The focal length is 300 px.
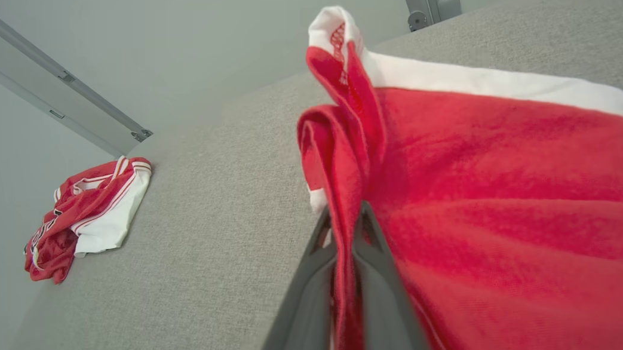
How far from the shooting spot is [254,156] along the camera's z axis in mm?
303

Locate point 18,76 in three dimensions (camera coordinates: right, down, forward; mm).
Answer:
(-731, -246, 758)

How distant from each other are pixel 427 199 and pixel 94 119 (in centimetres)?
101.0

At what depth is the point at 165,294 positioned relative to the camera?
0.258 metres

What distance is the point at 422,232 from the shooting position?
121mm

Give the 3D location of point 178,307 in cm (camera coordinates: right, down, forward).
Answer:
(-10.7, 10.7, 24.0)

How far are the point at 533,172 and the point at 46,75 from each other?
1.077 m

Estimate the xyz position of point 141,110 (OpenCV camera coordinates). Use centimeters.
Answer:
(-49.0, -18.7, 88.5)

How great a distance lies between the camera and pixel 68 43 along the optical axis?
0.734 m

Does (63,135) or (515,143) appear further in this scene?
(63,135)

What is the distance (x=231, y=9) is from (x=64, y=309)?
0.546m

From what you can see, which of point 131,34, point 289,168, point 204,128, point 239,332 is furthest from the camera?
point 131,34

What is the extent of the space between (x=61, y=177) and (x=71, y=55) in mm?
311

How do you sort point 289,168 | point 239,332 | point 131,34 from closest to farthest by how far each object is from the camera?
1. point 239,332
2. point 289,168
3. point 131,34

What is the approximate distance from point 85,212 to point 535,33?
52.8 cm

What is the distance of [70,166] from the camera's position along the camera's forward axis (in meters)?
0.806

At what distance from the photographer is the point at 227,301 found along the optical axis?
0.213 meters

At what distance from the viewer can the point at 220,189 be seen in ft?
0.995

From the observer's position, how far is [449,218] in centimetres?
12.0

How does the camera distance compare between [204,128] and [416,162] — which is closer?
[416,162]

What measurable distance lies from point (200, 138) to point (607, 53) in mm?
412

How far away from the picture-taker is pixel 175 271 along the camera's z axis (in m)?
0.268
